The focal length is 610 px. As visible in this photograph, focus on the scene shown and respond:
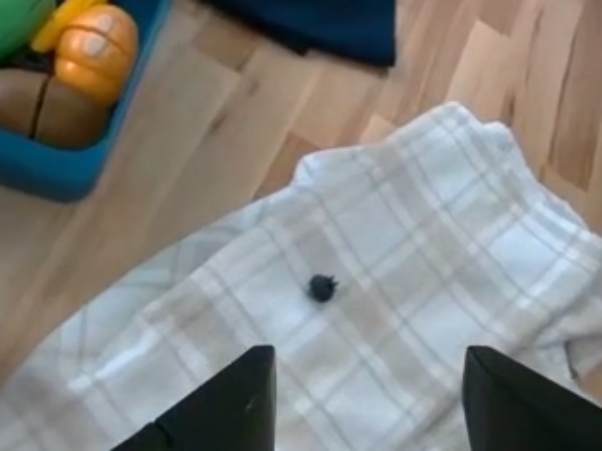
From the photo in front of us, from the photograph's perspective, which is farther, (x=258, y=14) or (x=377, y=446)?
(x=258, y=14)

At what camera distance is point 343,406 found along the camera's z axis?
1.002 feet

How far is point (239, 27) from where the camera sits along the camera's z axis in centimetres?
41.9

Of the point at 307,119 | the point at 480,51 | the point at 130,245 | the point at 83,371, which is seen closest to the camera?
the point at 83,371

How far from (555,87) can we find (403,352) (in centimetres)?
29.2

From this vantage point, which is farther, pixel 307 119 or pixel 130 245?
pixel 307 119

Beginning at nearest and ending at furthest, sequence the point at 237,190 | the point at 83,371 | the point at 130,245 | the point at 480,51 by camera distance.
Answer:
the point at 83,371 < the point at 130,245 < the point at 237,190 < the point at 480,51

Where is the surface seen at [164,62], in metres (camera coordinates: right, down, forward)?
(-0.084, -0.100, 0.389)

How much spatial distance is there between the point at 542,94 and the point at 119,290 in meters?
0.367

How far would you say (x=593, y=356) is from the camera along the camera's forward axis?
15.05 inches

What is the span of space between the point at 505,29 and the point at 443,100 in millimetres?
111

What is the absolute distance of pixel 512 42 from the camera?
506 mm

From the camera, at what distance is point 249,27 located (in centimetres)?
42.2

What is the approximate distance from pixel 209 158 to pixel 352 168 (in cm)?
8.6

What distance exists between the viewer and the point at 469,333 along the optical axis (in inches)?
14.08

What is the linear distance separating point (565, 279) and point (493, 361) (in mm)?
318

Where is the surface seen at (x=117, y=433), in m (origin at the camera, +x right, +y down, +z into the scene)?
(-0.081, 0.091, 0.264)

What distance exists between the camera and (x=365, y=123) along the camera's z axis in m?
0.421

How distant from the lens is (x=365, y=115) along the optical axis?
423 millimetres

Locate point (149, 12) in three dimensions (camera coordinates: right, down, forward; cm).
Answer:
(-9.4, -13.3, 39.6)

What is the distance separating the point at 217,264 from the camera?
0.310 metres

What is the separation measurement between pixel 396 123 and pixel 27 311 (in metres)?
0.264

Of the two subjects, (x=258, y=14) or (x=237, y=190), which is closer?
(x=237, y=190)
